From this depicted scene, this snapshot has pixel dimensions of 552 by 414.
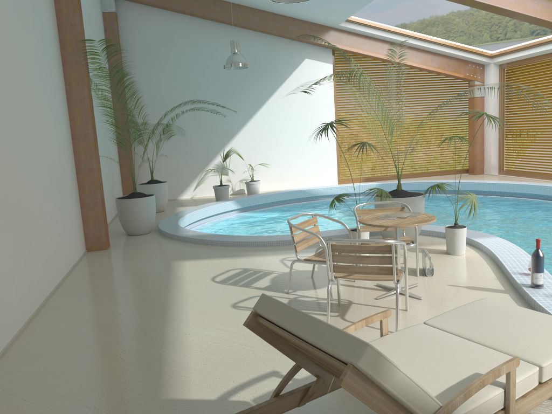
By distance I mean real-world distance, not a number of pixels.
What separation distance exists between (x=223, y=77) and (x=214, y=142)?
1.65 meters

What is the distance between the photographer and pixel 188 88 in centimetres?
1216

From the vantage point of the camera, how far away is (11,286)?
4.05 metres

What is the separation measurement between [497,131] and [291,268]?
10.9m

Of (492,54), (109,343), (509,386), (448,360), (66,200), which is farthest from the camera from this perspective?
(492,54)

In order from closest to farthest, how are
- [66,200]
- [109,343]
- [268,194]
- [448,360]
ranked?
1. [448,360]
2. [109,343]
3. [66,200]
4. [268,194]

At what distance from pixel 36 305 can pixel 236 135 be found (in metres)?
8.49

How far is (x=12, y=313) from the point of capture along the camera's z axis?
4022mm

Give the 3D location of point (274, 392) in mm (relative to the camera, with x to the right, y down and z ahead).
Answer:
(-6, 890, 2290)

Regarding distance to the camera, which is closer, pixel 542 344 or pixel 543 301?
pixel 542 344

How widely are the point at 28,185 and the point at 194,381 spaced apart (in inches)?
113

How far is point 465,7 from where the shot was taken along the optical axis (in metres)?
17.8

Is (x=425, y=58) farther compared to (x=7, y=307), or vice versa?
(x=425, y=58)

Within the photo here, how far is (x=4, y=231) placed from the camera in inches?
158

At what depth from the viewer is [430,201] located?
36.9ft

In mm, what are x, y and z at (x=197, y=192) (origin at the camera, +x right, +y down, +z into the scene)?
(-2075, -389, 12558)

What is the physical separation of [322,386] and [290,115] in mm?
10891

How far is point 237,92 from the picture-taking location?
1241 cm

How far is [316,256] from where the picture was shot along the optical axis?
4662 millimetres

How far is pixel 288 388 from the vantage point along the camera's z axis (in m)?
2.97

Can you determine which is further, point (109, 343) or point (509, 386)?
point (109, 343)

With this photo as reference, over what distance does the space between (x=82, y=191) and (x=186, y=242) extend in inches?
66.2

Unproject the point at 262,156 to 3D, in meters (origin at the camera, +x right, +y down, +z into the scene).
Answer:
(-0.35, -1.35, 12.77)
